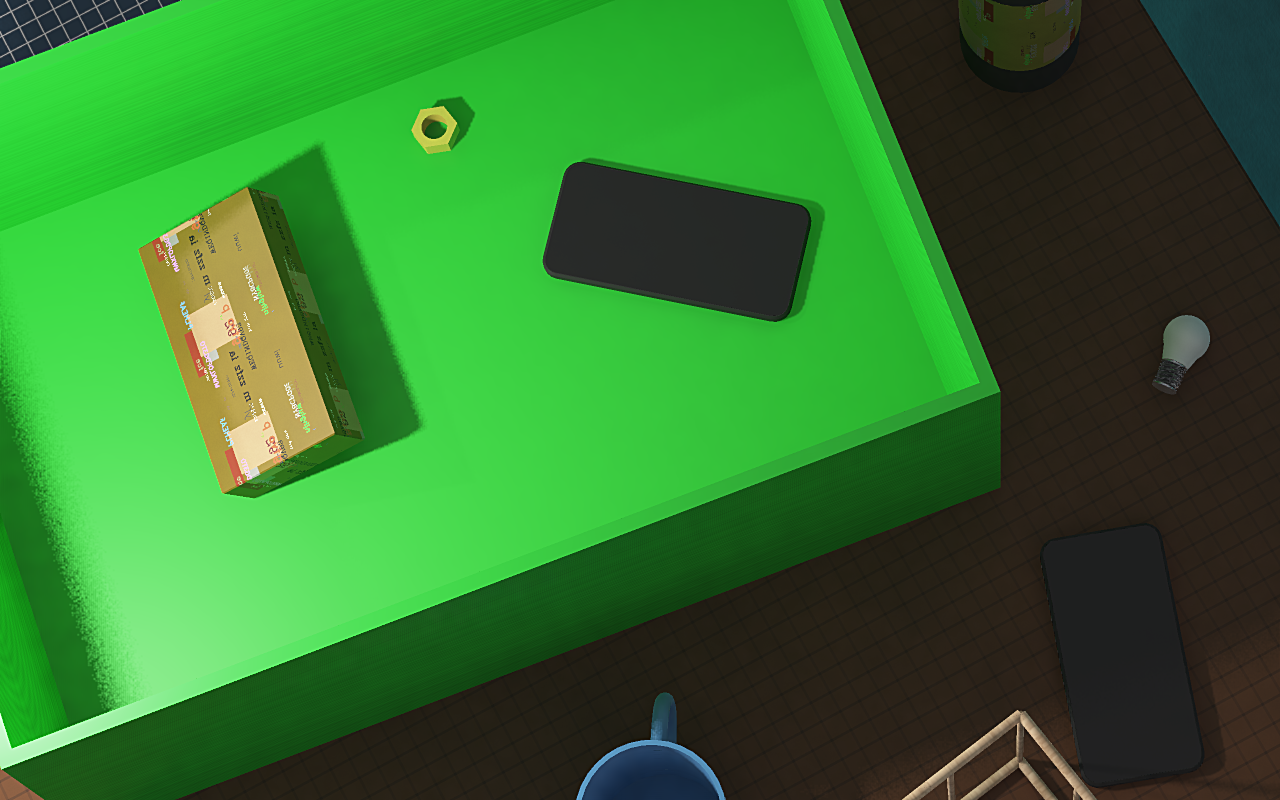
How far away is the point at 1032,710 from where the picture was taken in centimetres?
234.7

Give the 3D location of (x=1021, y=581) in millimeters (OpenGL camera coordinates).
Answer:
(234, -111, -2369)

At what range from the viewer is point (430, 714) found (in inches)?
93.69

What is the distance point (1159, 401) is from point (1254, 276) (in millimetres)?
100

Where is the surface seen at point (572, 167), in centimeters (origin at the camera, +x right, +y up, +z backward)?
(-4.3, 14.8, -245.5)

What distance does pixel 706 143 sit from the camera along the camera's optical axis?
2.460 m

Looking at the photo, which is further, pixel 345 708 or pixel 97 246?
pixel 97 246

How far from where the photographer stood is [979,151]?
244.6cm

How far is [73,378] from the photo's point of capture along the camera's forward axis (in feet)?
8.057

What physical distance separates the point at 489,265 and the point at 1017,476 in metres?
0.360

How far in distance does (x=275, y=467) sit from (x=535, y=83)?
308 mm

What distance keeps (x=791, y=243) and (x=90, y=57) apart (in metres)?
0.455

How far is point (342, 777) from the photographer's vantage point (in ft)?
7.789

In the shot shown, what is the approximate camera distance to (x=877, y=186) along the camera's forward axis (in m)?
2.344

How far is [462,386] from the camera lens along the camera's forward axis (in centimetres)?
243.1

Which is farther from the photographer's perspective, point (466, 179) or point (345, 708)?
point (466, 179)

